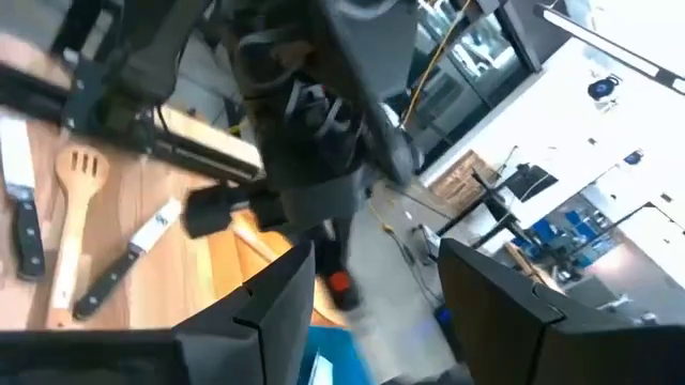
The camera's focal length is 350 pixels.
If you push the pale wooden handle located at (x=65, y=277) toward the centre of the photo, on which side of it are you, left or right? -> left
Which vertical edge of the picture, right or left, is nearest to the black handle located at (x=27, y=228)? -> left
